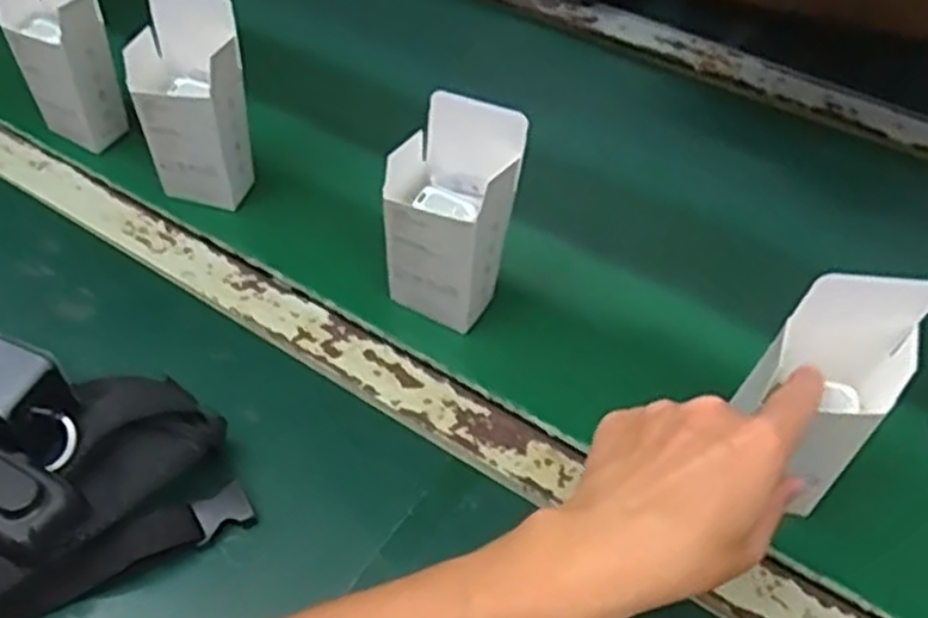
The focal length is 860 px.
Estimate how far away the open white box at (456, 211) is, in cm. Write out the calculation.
Edges: (469, 97), (421, 315)
Physical size ≈ 14.5 cm
Apparent size = √((469 − 421)² + (315 − 97)²) = 223 px
Distance = focal length × physical size ÷ apparent size = 860 × 14.5 ÷ 223 = 55.9 cm
